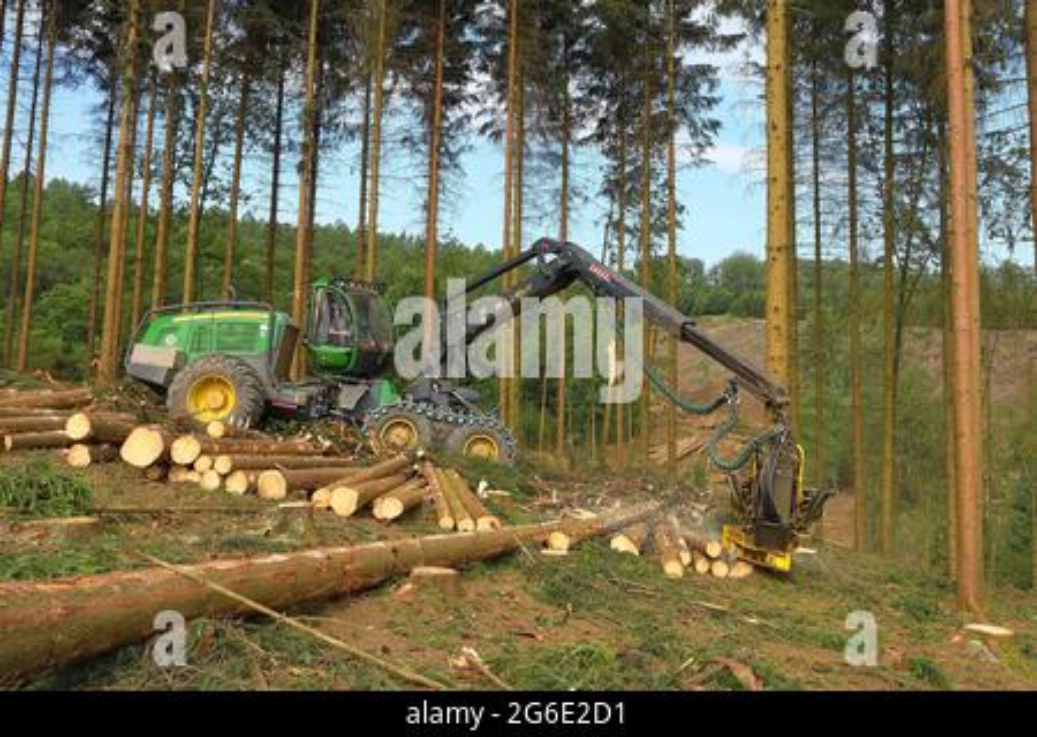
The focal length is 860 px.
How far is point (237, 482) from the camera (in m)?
8.52
